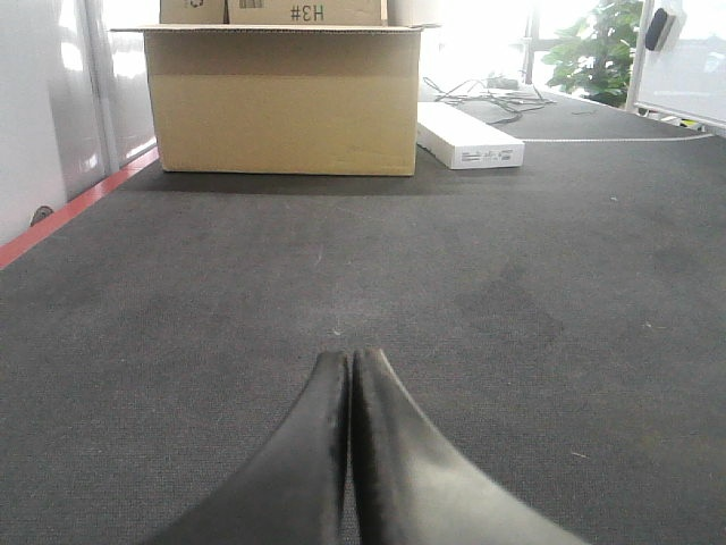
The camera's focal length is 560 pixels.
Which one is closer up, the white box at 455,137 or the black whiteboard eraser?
The white box.
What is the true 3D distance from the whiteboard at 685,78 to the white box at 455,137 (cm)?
83.2 cm.
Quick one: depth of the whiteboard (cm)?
149.1 cm.
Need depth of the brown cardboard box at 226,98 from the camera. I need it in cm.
93.8 cm.
